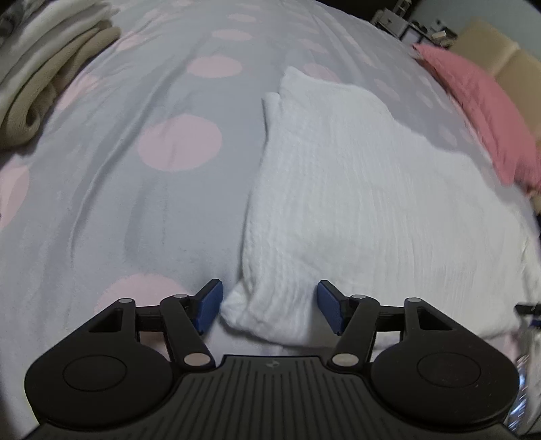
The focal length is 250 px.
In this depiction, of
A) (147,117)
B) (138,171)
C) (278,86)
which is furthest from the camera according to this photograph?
(278,86)

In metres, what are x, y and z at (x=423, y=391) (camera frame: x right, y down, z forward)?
(0.036, 0.040, 0.043)

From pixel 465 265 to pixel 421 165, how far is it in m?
0.140

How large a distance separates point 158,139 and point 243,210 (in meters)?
0.094

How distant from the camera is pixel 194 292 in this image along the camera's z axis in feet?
0.462

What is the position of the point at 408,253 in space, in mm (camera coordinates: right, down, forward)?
(115, 22, 191)

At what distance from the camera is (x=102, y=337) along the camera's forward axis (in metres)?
0.060

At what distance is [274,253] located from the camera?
15.8 centimetres

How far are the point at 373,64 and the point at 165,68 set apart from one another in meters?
0.450

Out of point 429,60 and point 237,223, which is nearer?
point 237,223

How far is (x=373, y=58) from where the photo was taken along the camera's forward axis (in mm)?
477

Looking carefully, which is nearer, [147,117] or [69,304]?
[69,304]

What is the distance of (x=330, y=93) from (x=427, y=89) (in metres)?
0.486

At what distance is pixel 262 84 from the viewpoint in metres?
0.259

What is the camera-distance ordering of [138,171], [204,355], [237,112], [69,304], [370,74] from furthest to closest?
[370,74] > [237,112] > [138,171] > [69,304] > [204,355]

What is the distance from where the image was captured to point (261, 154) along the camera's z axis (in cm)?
20.6

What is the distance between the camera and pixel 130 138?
0.569ft

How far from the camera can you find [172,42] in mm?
263

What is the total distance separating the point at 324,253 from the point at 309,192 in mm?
51

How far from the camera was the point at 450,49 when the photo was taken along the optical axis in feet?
2.954

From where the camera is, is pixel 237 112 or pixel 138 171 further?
pixel 237 112

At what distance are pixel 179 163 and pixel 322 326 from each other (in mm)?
152

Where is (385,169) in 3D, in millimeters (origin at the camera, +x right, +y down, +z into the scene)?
(121, -61, 243)
